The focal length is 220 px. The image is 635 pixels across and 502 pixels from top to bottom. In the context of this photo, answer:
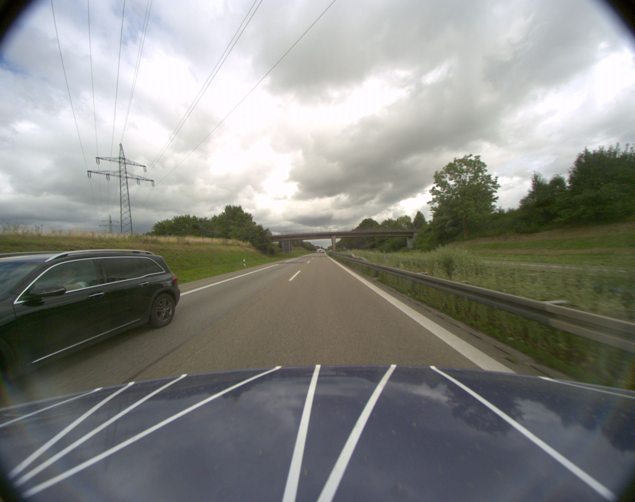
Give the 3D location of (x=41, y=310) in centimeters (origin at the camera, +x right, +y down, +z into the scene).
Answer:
(-347, 71, 279)

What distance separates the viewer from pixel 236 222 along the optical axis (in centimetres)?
5215

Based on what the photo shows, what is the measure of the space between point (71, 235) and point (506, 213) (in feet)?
141

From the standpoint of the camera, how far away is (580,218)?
1847cm

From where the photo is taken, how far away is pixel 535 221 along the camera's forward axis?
929 inches

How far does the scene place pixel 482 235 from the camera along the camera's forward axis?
30.6 meters

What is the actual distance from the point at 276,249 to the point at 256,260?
41805 millimetres

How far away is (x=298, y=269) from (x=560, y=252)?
71.5 feet

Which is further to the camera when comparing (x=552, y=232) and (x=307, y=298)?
(x=552, y=232)

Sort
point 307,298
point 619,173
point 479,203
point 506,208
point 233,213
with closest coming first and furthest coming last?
point 307,298
point 619,173
point 506,208
point 479,203
point 233,213

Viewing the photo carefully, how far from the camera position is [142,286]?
4461 millimetres

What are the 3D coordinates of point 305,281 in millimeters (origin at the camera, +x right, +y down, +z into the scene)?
(-731, 1541, 12260)

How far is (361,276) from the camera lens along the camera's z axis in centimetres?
1407

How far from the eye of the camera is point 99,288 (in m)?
3.81

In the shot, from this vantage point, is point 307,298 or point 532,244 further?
point 532,244

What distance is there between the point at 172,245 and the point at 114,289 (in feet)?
66.3

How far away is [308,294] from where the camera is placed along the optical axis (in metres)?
8.71

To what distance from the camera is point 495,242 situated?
88.8 feet

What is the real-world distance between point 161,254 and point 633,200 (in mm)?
36264

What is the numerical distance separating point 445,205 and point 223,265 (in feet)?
105

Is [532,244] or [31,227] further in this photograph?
[532,244]

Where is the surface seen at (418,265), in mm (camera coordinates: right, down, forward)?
(4858, 581, 10886)

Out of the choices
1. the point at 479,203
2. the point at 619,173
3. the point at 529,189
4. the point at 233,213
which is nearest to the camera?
the point at 619,173
